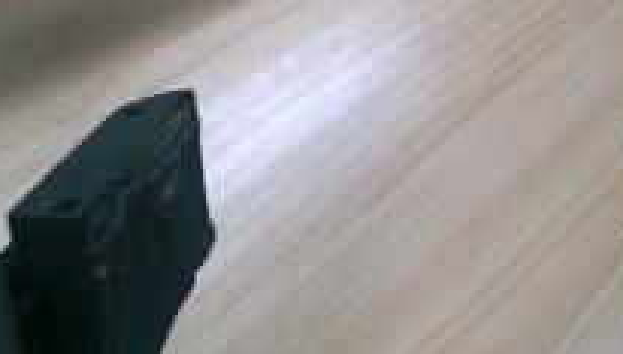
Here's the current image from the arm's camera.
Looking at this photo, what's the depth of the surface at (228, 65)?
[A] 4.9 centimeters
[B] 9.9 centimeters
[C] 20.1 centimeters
[C]
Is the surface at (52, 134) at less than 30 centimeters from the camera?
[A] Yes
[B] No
[A]
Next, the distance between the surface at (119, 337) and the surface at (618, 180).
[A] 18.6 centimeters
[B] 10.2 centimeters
[A]
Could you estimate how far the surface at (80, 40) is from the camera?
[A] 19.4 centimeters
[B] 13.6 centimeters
[A]
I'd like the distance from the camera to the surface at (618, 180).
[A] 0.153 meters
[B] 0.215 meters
[B]
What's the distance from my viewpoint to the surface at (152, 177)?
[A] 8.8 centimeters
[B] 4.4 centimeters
[A]
